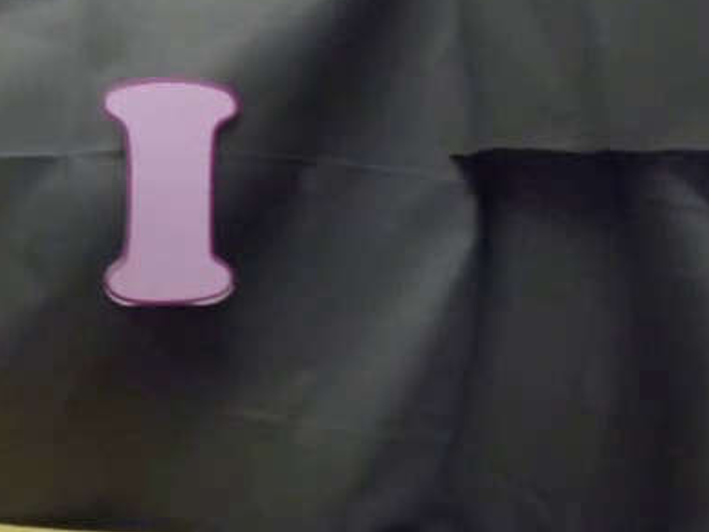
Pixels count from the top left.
What's the depth of point (268, 272) in this frame? Use a full sentence.
=> In this image, the depth of point (268, 272) is roughly 0.857 metres.
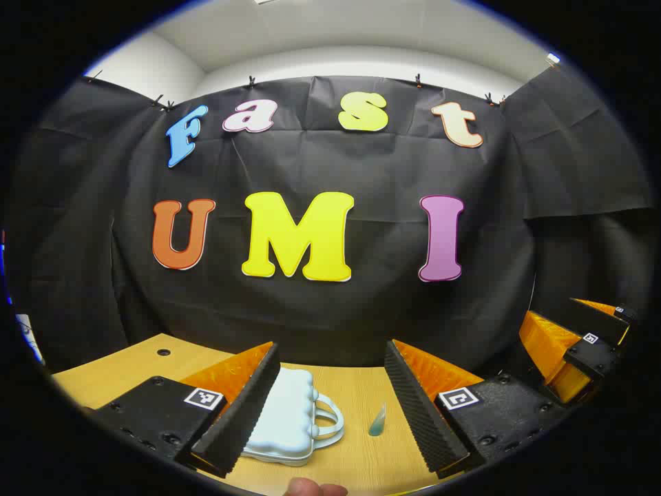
What's the depth of point (319, 359) in this frame? Use a full sentence.
=> In this image, the depth of point (319, 359) is roughly 0.640 metres.
